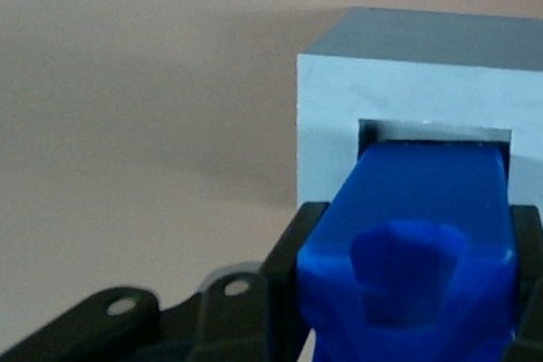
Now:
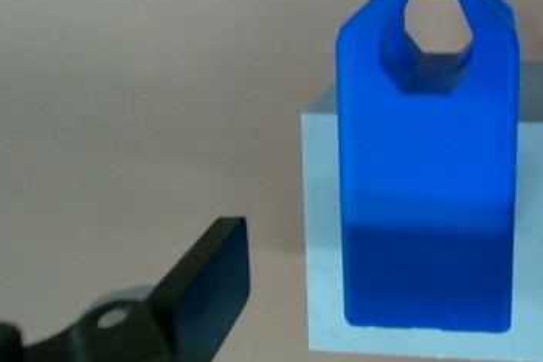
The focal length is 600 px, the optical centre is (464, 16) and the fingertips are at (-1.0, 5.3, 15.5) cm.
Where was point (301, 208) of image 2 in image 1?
[294, 154]
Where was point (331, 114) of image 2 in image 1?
[328, 56]
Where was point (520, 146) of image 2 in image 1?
[524, 96]
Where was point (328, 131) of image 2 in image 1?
[324, 73]
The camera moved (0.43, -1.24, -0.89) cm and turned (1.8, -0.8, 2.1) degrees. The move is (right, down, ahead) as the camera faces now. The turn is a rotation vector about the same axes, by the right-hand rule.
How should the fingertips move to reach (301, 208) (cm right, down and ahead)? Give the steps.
Same point in image 1: (294, 154)
Lens distortion: small, but there's too little parallax to triangulate reliably
Depth ≈ 28.7 cm
Right of the camera = (x − centre x) × depth ÷ focal length = (301 − 464) × 28.7 ÷ 600 = -7.8 cm
Down from the camera = (y − centre y) × depth ÷ focal length = (208 − 16) × 28.7 ÷ 600 = 9.2 cm
From the fingertips = (right, down, depth) − fingertips = (-7.8, 9.2, 28.7) − (-1.0, 5.3, 15.5) = (-6.8, 3.9, 13.2) cm
Between the fingers? no
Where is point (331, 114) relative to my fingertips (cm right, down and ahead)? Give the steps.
Same point in image 1: (328, 56)
Lens distortion: small
Without the rotation = (328, 56) rotated by (-1.8, 0.8, -2.1) degrees = (338, 80)
Parallax in y = 80 − 114 = -34 px
Pixels from centre = 80 − 16 = 64 px
Depth = (focal length × move down − pixels from centre × move ahead) ÷ parallax = (600 × (-1.24) − 64 × (-0.89)) ÷ (-34) = (-744 − (-56.96)) ÷ (-34) = -687.04 ÷ (-34) = 20.2 cm
Right of the camera = (x − centre x) × depth ÷ focal length = (331 − 464) × 20.2 ÷ 600 = -4.5 cm
Down from the camera = (y − centre y) × depth ÷ focal length = (114 − 16) × 20.2 ÷ 600 = 3.3 cm
From the fingertips = (right, down, depth) − fingertips = (-4.5, 3.3, 20.2) − (-1.0, 5.3, 15.5) = (-3.5, -2.0, 4.7) cm
Between the fingers? no
